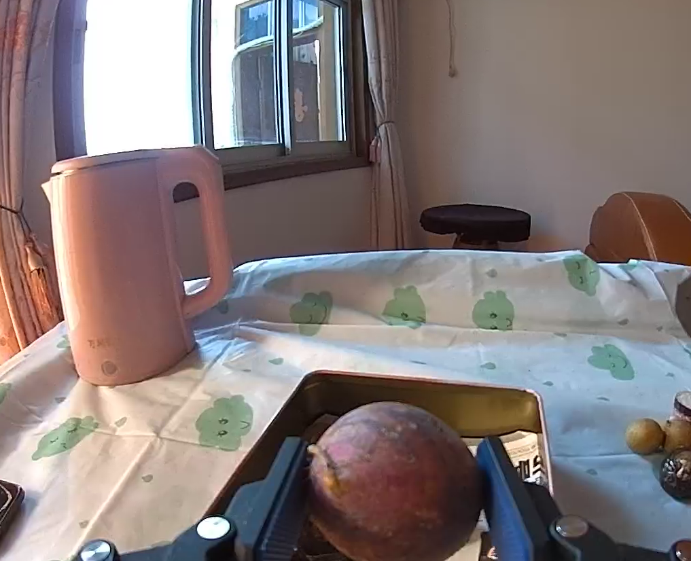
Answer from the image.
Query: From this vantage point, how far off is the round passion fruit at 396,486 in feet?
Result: It's 0.3 feet away.
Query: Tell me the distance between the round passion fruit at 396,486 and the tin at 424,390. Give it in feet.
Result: Roughly 0.6 feet in a straight line.
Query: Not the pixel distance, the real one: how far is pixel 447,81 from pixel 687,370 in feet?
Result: Around 8.1 feet.
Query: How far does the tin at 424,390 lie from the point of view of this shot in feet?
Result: Roughly 0.8 feet.
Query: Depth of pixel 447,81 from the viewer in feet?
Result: About 7.7 feet.
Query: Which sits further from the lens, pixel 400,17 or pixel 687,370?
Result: My answer is pixel 400,17.
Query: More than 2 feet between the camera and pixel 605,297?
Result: Nope
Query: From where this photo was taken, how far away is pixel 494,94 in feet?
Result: Depth: 7.3 feet.
